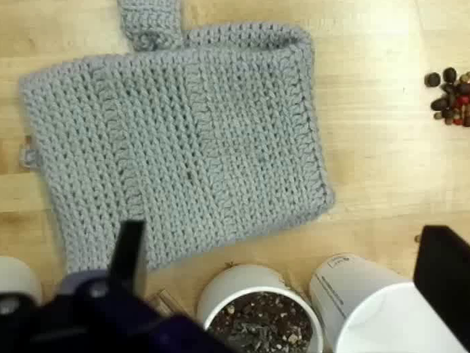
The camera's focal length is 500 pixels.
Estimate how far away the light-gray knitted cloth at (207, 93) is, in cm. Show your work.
Real span ≈ 20.4 cm
Endpoints: (24, 150), (312, 61)
Apparent span = √((312 − 24)² + (150 − 61)²) = 301 px
Distance = focal length × real span ÷ apparent span = 500 × 20.4 ÷ 301 = 33.9 cm
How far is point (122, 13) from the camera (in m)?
0.327
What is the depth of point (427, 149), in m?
0.363
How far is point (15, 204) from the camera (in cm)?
35.3
